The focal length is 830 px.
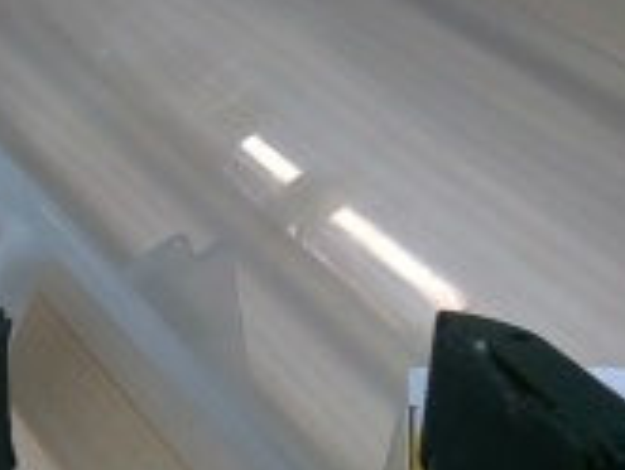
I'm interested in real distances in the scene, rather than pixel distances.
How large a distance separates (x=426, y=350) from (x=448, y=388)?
127mm

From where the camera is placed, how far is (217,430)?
0.21 m

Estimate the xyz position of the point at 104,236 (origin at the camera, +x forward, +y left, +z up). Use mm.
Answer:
(241, 62, 0)

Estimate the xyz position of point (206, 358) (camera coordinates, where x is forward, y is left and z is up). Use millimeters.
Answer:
(219, 28, -33)

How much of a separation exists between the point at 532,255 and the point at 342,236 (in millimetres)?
50

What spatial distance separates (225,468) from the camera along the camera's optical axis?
202 mm

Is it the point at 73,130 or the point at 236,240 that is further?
the point at 73,130

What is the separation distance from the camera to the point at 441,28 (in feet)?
0.94

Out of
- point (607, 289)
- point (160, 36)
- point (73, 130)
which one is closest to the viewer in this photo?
point (607, 289)

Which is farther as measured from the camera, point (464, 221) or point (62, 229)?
point (464, 221)

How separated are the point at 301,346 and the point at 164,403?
39mm

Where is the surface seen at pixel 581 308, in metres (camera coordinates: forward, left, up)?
(0.229, -0.068, -0.020)

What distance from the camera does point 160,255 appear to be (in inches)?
9.33

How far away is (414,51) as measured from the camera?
281 millimetres

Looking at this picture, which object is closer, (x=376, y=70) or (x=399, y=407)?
(x=399, y=407)

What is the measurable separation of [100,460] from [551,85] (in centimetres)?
17.4

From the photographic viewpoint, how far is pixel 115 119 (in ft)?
0.88

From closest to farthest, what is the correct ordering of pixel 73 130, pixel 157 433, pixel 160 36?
pixel 157 433 → pixel 73 130 → pixel 160 36

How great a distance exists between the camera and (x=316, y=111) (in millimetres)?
267

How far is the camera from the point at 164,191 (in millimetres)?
250

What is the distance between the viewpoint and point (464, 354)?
9.3 centimetres

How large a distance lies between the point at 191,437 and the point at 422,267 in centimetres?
7.9

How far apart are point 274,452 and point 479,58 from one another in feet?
0.47
